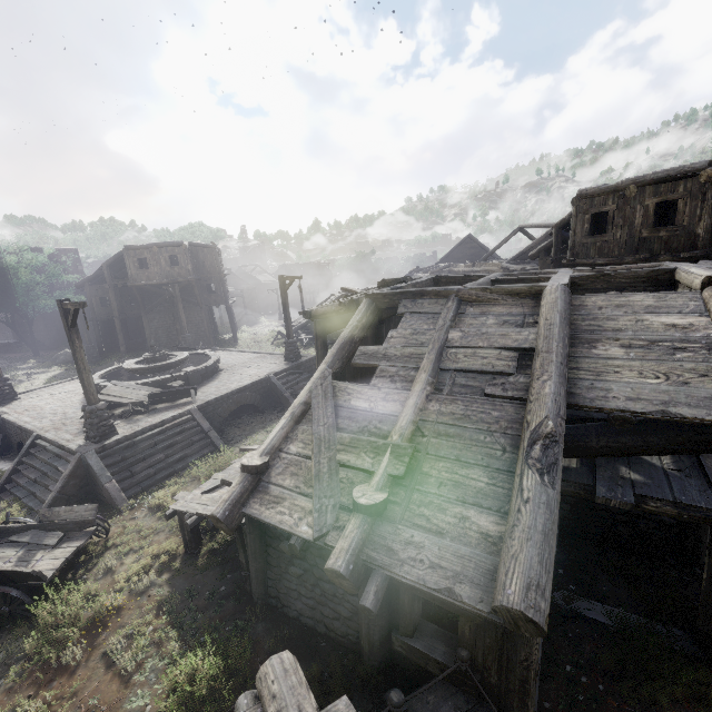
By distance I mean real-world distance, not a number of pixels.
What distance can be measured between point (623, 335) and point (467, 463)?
11.9ft

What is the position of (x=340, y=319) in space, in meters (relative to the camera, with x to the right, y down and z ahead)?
(-0.51, -1.23, 12.09)

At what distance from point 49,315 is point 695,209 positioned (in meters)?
54.1

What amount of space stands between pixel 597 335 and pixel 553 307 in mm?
894

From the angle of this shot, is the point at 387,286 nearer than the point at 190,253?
Yes

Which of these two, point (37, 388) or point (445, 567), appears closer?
point (445, 567)

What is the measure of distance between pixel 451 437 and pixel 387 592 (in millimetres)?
2627

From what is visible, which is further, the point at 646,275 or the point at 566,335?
the point at 646,275

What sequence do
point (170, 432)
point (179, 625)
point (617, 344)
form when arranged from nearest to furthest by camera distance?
point (617, 344)
point (179, 625)
point (170, 432)

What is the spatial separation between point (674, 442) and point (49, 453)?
56.2 ft

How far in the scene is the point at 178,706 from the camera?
5727 mm

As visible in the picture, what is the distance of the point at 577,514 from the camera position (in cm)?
836

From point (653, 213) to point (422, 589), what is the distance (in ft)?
53.5

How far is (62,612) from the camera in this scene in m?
7.59

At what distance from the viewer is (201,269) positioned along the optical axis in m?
32.9

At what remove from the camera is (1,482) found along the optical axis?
12.4 m

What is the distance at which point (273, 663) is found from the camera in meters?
3.35

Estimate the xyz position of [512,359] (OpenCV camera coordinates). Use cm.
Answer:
(287, 7, 654)

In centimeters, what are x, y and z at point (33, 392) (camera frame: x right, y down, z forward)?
(-1708, 192, 1888)

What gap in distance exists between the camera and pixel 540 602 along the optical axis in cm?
374

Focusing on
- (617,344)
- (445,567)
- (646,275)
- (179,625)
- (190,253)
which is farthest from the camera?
(190,253)

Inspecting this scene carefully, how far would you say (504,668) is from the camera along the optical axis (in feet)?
15.9

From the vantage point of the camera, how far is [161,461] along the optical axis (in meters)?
12.5
